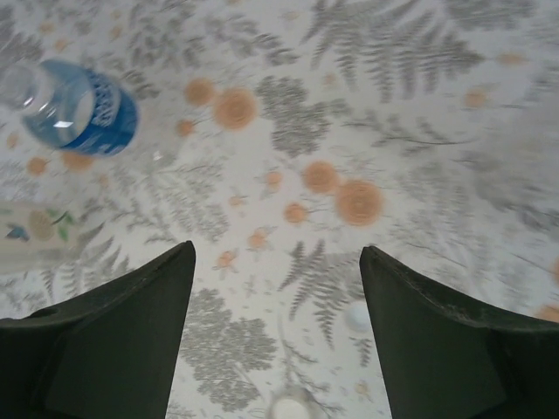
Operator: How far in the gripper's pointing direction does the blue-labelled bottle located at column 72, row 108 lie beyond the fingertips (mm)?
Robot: About 107 millimetres.
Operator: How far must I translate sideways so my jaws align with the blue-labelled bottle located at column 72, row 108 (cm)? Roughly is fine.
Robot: Left by 13 centimetres.
